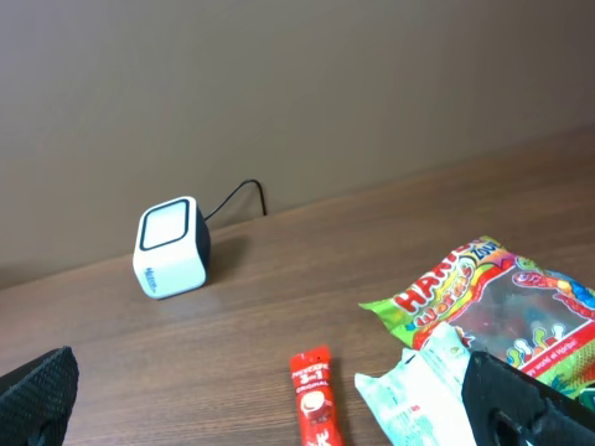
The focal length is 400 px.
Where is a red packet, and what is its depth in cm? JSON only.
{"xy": [311, 373], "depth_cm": 31.3}
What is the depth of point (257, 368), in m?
0.36
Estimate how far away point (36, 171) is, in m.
0.66
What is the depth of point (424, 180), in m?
0.57
